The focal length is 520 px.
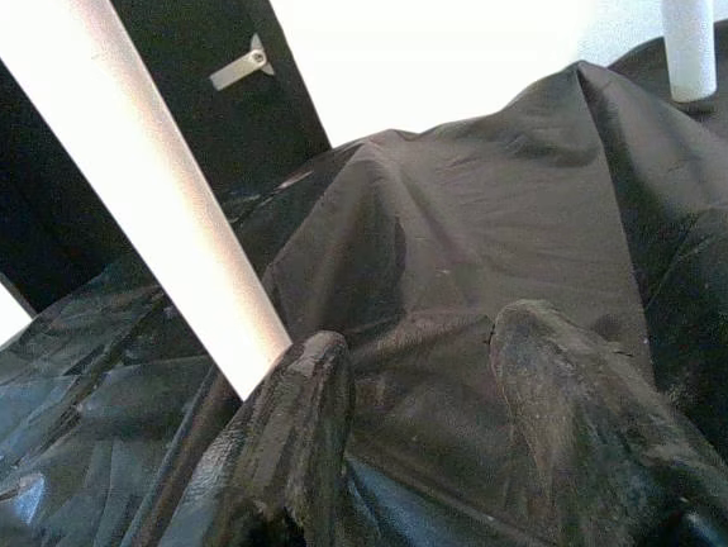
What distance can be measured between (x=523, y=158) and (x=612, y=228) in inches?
5.14

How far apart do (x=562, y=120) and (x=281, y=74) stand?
1.599ft

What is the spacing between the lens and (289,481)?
6.3 cm

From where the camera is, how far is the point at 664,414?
0.06m

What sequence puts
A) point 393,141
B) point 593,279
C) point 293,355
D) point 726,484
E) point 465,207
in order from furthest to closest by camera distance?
1. point 393,141
2. point 465,207
3. point 593,279
4. point 293,355
5. point 726,484

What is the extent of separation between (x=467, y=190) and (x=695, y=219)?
0.17 meters

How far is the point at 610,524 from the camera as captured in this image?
6.3cm

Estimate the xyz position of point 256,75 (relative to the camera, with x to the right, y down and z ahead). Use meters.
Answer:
(-0.161, -0.296, 0.781)

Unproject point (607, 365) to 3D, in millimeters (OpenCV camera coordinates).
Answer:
(34, 13, 70)

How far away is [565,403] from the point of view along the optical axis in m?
0.07

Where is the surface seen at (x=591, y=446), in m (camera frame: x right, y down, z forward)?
(0.030, 0.023, 0.066)

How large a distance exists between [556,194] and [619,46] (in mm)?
335

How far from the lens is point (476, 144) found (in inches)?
17.03

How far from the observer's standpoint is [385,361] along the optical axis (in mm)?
225

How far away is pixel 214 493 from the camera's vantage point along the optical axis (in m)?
0.06

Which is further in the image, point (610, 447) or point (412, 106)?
point (412, 106)

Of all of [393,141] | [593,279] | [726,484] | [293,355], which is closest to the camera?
[726,484]

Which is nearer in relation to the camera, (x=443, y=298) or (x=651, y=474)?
(x=651, y=474)

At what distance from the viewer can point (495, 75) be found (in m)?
0.61

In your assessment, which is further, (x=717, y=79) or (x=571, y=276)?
(x=717, y=79)

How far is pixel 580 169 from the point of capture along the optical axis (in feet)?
1.02

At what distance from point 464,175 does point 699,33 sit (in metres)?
0.16

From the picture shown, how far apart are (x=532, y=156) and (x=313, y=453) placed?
331 millimetres
